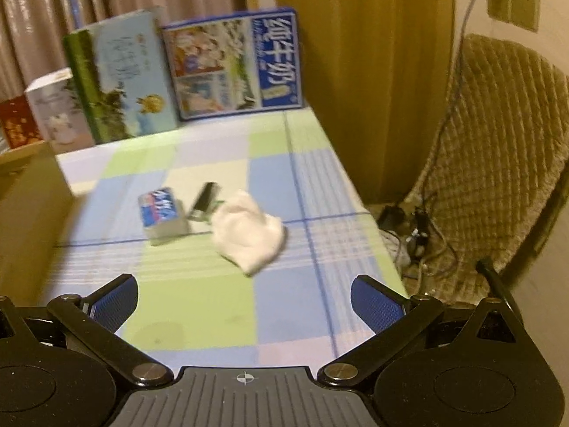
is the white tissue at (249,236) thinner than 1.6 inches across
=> No.
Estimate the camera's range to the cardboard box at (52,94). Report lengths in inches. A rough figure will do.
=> ~24 inches.
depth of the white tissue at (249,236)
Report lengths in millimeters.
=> ~395 millimeters.
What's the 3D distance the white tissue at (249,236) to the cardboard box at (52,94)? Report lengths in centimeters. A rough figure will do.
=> ~57 centimeters.
